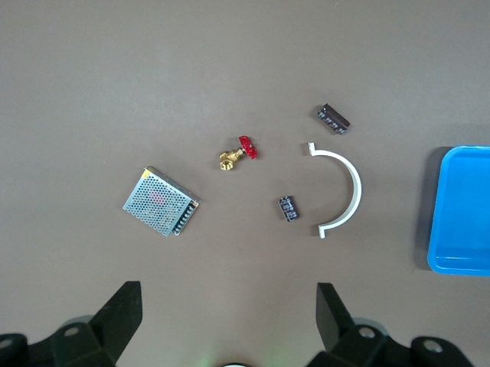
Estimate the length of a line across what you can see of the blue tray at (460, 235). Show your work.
Real size ≈ 26.1 cm
Opposite edges: (458, 147), (458, 274)
Size in pixels = 274 - 147 = 127 px
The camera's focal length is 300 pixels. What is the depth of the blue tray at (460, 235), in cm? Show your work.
Depth = focal length * real size / size in pixels = 300 * 26.1 / 127 = 61.7 cm
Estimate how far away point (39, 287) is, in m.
0.69
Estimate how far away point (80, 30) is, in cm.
58.4
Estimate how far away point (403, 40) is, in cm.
56.2
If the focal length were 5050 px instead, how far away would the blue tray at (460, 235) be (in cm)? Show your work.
Depth = focal length * real size / size in pixels = 5050 * 26.1 / 127 = 1037.8 cm
